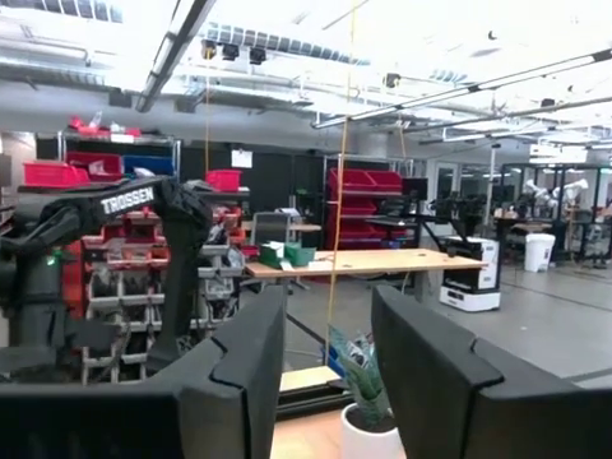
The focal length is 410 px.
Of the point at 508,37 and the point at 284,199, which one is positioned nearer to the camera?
the point at 508,37

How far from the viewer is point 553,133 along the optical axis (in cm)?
568.5

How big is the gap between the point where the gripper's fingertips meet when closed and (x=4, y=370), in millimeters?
396

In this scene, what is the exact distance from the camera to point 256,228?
14.461 ft

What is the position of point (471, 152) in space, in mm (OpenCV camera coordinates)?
(2212, -1037, 5656)

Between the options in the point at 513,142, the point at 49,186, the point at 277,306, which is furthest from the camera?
the point at 513,142

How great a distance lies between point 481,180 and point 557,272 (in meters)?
1.799

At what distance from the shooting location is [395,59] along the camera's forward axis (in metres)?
4.900

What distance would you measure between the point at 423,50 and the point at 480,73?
3.025ft

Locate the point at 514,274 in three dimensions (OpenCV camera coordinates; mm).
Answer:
(2862, 626, 5799)

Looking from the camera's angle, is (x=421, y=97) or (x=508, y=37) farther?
(x=421, y=97)

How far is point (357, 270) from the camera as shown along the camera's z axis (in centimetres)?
263.4

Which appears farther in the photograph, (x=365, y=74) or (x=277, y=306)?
(x=365, y=74)

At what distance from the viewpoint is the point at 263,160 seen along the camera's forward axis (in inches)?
202.63

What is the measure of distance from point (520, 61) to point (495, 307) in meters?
2.811

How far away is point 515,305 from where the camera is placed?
4.620 m

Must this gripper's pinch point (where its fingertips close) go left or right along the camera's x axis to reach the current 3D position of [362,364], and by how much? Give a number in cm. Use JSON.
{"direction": "right", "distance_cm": 8.2}

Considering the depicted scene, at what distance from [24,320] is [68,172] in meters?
2.190

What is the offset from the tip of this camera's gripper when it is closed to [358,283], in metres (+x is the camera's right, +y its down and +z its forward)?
(0.637, 0.649, 5.007)

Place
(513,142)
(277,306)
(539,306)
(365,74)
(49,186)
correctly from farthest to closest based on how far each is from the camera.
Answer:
(513,142)
(365,74)
(539,306)
(49,186)
(277,306)

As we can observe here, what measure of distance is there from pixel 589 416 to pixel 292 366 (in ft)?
10.079

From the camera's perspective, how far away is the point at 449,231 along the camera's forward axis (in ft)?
15.705

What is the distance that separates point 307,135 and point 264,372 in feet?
18.182

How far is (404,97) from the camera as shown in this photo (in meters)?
5.443

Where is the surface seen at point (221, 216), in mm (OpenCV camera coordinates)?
(-480, -75, 2305)

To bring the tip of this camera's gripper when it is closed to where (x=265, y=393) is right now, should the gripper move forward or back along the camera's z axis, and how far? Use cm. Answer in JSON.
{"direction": "back", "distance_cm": 3.4}

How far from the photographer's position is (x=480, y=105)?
5.575m
